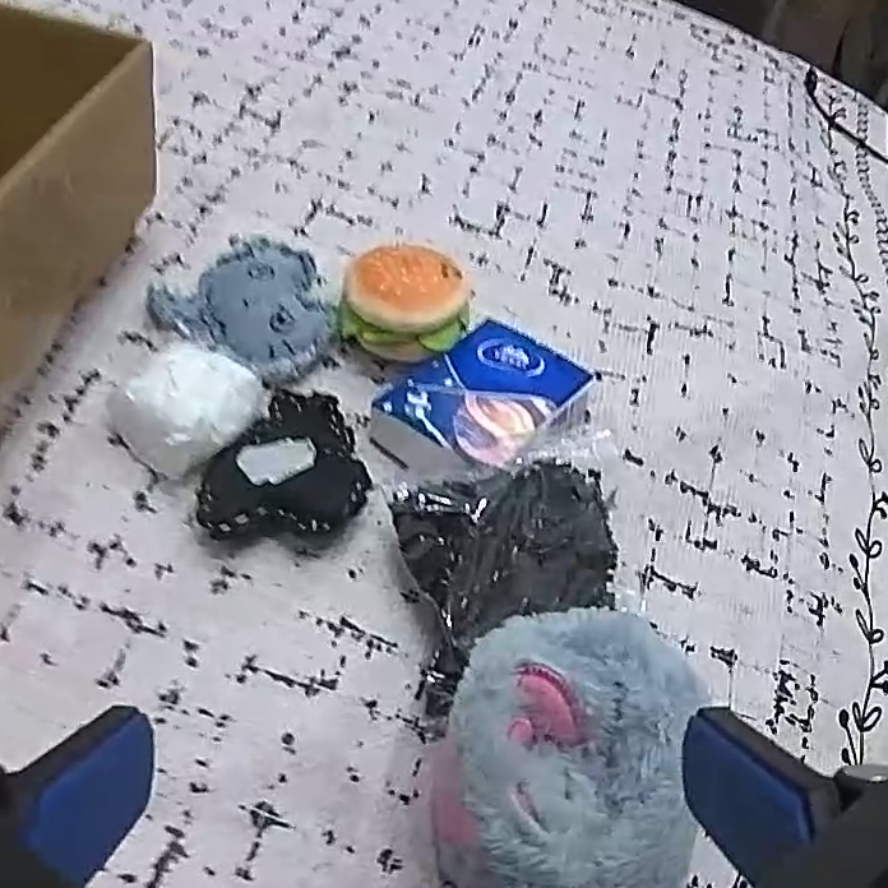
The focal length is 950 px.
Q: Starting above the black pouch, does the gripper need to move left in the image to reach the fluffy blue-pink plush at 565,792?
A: No.
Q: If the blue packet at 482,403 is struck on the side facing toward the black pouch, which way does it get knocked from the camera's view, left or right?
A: Right.
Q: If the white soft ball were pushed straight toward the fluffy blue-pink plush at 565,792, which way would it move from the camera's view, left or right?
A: Right.
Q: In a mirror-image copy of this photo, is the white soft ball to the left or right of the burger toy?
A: Right.
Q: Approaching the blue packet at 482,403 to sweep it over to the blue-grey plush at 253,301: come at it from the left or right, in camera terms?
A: Right.
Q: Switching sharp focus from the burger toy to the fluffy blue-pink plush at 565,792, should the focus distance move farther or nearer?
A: Nearer.
